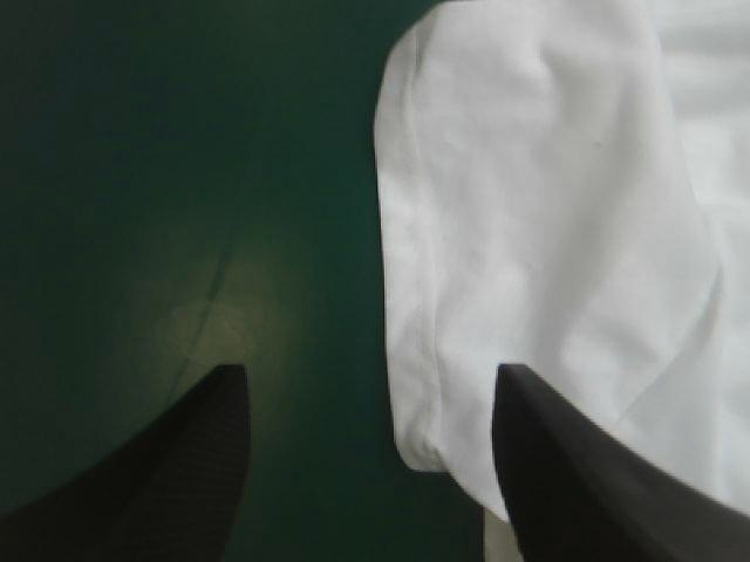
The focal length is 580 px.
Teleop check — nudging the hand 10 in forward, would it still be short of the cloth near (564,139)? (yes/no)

No.

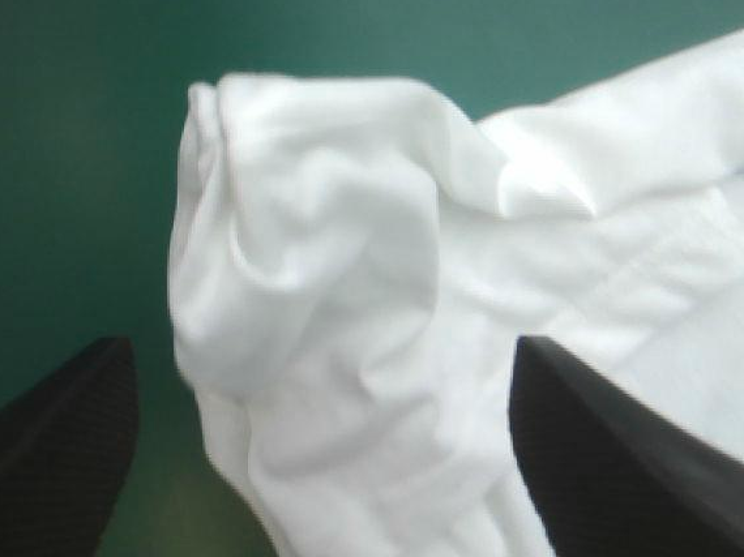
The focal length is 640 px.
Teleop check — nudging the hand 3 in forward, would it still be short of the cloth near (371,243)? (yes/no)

Yes.

